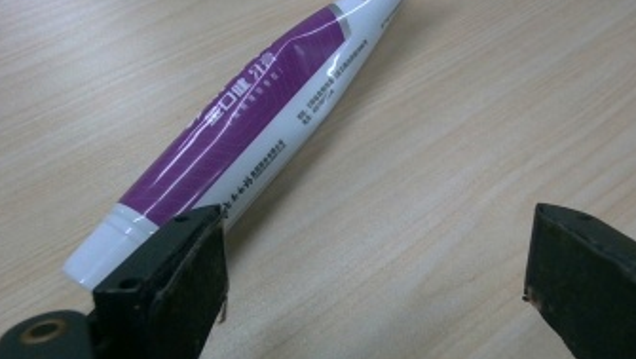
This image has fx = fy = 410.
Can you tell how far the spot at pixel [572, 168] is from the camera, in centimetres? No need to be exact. 15
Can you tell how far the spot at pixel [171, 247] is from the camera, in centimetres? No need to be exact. 8
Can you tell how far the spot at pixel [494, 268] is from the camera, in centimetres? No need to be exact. 13
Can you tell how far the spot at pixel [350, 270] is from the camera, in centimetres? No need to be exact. 13
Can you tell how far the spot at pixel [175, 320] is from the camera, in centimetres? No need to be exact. 7
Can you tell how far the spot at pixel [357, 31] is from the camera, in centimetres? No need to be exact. 16
